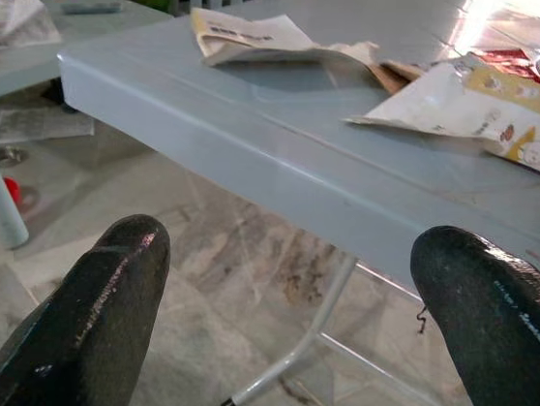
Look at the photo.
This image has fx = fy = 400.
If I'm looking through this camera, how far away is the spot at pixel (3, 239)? Approximately 41 inches
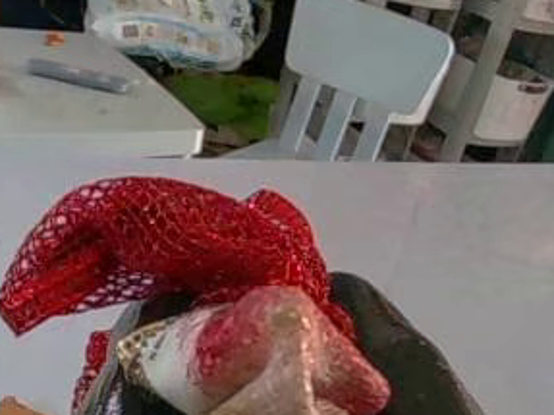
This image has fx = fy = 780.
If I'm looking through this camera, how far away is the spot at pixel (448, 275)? Approximately 18 inches
